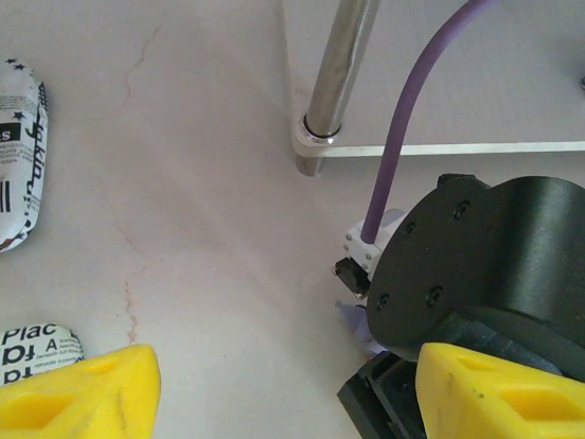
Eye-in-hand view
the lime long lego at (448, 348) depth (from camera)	not in the image
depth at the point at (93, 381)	7 cm
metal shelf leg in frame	yes
